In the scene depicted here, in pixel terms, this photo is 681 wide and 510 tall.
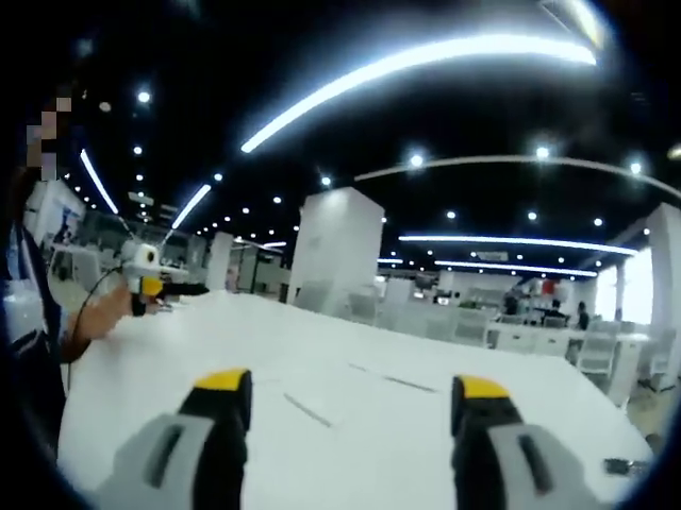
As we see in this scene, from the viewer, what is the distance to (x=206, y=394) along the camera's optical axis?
0.230 feet

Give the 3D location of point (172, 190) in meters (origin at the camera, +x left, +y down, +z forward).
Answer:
(3.928, -1.806, 3.628)

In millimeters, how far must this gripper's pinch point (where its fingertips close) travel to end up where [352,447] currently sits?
155

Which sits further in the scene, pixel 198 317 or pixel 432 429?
pixel 198 317

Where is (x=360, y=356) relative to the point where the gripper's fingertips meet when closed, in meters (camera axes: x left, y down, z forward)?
(-0.022, 0.183, 0.464)

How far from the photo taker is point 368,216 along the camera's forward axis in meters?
3.772

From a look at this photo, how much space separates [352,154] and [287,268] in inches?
118.13

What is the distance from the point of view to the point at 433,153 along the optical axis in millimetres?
2483

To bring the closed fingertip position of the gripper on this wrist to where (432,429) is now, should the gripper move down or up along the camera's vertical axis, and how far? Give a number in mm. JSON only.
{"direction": "down", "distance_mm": 161}

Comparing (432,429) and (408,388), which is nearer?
(432,429)

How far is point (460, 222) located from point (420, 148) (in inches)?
99.38

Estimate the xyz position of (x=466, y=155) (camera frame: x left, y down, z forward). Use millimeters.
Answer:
(-1534, -1503, 2332)

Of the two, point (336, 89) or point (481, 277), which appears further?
point (481, 277)

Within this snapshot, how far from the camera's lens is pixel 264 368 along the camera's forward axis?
385mm

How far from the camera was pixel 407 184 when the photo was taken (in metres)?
3.441

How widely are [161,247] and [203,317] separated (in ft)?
19.356

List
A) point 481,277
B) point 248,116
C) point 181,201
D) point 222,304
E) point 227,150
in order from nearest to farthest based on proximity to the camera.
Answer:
point 222,304, point 248,116, point 227,150, point 181,201, point 481,277

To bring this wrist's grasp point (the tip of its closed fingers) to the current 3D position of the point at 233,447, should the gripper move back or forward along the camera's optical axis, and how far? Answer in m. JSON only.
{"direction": "back", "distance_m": 0.074}

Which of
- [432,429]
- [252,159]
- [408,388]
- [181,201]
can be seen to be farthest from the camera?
[181,201]

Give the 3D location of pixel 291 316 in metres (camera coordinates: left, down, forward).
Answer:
(0.299, 0.236, 1.130)

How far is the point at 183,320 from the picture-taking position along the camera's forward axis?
54.5 cm

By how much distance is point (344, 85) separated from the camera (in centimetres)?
142.3

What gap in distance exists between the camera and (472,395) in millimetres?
75

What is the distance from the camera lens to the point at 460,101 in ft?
5.085

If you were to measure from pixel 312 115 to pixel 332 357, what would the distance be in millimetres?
2568

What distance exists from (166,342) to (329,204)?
3493mm

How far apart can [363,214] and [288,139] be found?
5.703 feet
